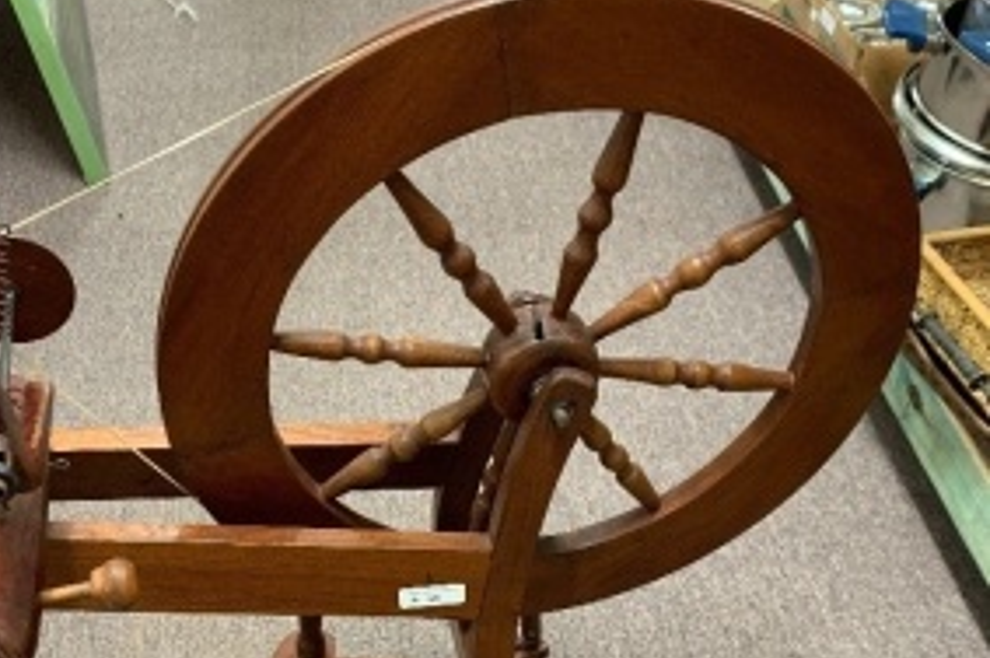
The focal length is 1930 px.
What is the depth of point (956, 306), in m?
2.08
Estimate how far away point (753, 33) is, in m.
1.27
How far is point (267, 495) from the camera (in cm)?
148.6
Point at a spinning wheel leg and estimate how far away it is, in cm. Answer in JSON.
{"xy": [508, 624], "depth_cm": 153.0}
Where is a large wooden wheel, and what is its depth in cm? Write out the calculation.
Position in the image: (550, 330)
Edge pixels: (166, 323), (907, 197)
Apparent size = sqrt((907 - 166)^2 + (323 - 197)^2) = 752 px
True size ≈ 51.7 cm
Depth = focal length * true size / apparent size = 1930 * 51.7 / 752 = 132.7 cm
